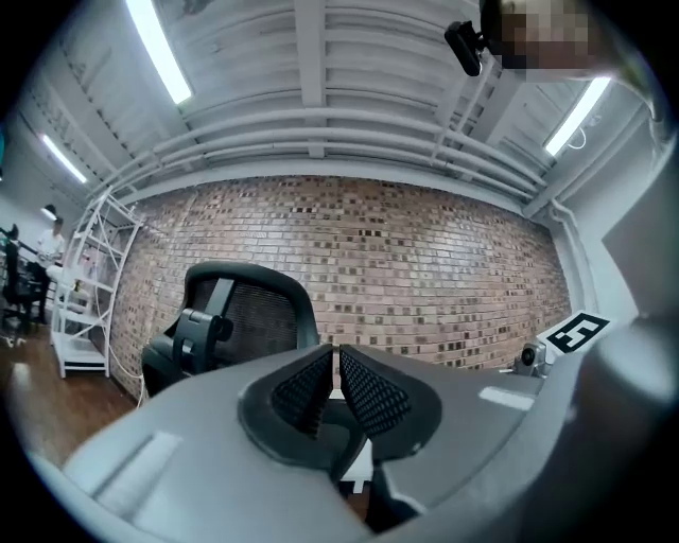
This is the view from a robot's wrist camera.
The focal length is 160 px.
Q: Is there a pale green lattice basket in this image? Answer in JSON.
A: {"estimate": false}
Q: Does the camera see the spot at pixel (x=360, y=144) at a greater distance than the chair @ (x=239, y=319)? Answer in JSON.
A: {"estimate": true}
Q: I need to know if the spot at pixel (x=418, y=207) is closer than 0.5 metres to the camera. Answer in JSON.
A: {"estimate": false}
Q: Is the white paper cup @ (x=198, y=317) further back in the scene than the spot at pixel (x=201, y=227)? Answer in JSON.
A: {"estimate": null}
